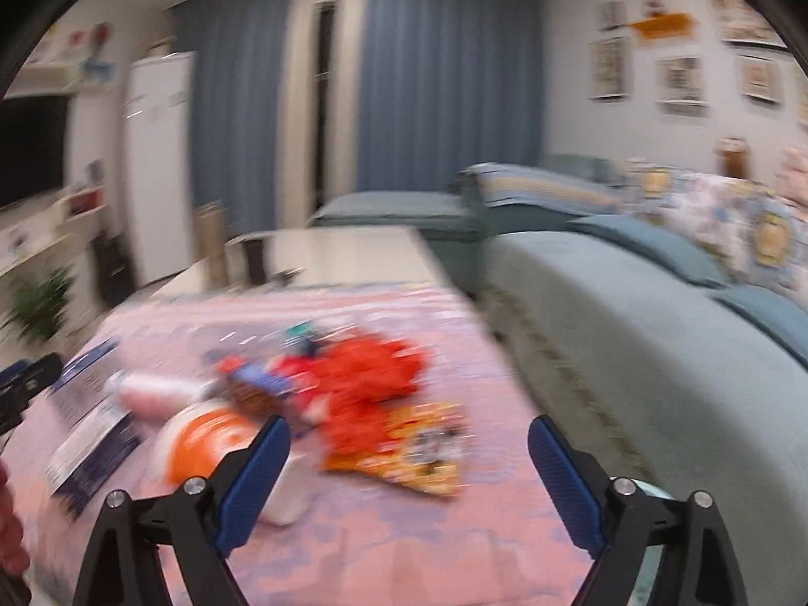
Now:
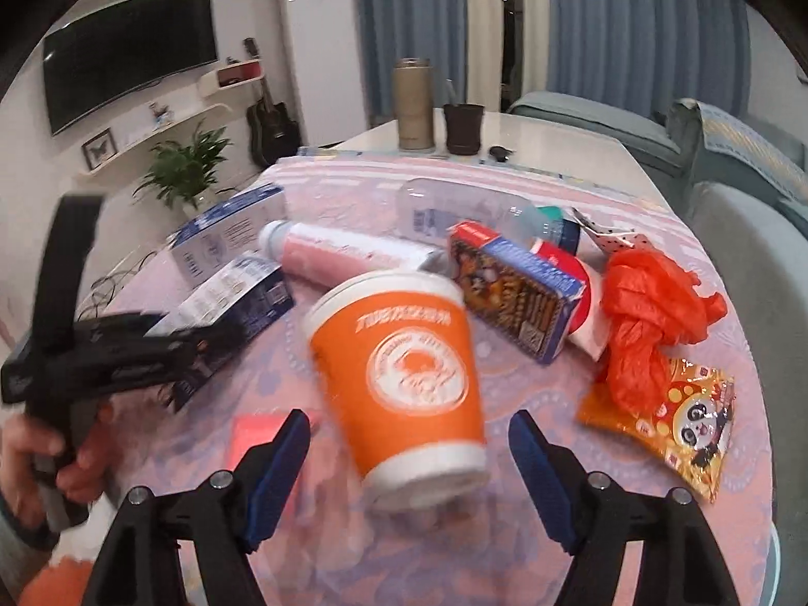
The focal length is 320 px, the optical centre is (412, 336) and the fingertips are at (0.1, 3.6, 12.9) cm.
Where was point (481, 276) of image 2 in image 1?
[236, 393]
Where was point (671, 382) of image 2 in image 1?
[390, 425]
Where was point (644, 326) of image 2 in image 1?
[341, 394]
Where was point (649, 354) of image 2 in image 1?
[355, 411]
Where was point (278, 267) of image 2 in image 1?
[128, 412]
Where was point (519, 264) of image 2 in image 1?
[252, 379]
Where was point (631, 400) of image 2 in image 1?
[346, 446]
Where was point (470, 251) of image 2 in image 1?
[227, 377]
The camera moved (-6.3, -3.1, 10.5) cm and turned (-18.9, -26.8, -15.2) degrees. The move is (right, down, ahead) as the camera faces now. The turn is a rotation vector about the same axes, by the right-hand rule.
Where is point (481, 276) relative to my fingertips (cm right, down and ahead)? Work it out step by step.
Same point in image 1: (236, 393)
Lens distortion: too large to triangulate
Estimated depth ≈ 19.2 cm
Right of the camera = (x - centre x) × depth / focal length = (481 - 412) × 19.2 / 320 = 4.1 cm
Down from the camera = (y - centre y) × depth / focal length = (276 - 336) × 19.2 / 320 = -3.6 cm
Offset = (right, down, depth) - fingertips = (4.1, -3.6, 19.2) - (0.1, 3.6, 12.9) = (4.0, -7.2, 6.3) cm
If I closed now, would that point be between the fingertips? no
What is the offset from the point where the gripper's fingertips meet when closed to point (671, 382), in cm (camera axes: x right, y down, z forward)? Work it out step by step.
Same point in image 1: (390, 425)
Lens distortion: too large to triangulate
Estimated depth ≈ 15.2 cm
Right of the camera ≈ 16.5 cm
Down from the camera ≈ 2.9 cm
Offset = (right, down, depth) - fingertips = (16.5, 2.9, 15.2) - (0.1, 3.6, 12.9) = (16.4, -0.7, 2.3) cm
If I closed now, would that point be between the fingertips? no
